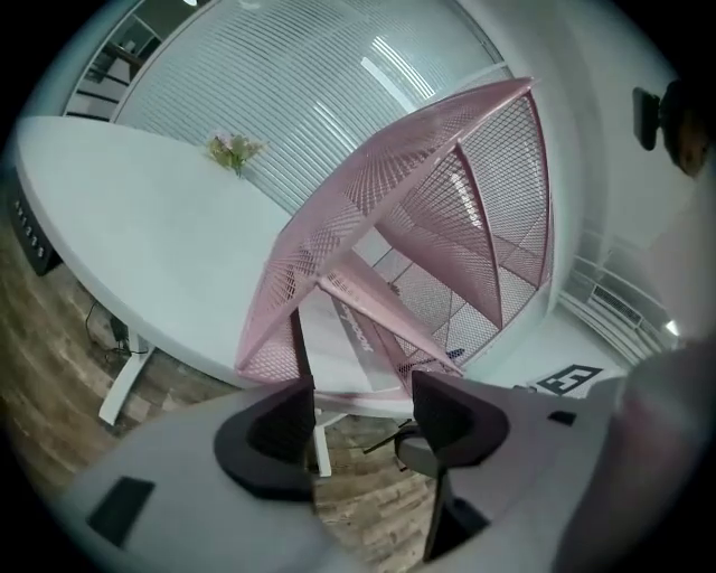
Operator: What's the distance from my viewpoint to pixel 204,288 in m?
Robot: 0.103 m
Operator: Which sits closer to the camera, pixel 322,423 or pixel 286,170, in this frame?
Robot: pixel 286,170
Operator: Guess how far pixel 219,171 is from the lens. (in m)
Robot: 0.299 m
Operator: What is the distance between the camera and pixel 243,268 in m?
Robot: 0.162 m
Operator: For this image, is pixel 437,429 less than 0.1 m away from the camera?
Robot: yes
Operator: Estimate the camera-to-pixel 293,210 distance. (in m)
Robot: 0.562 m
